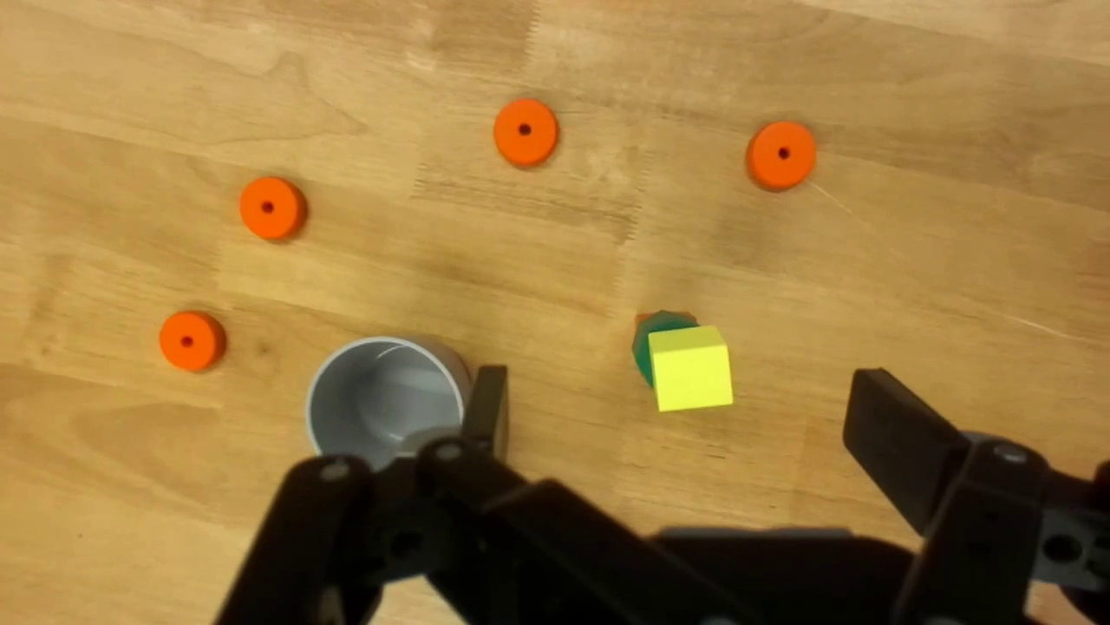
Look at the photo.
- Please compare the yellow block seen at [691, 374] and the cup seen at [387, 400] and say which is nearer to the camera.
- The yellow block.
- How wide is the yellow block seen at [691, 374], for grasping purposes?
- Approx. 3.4 cm.
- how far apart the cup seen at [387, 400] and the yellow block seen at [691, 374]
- Approx. 19.8 cm.
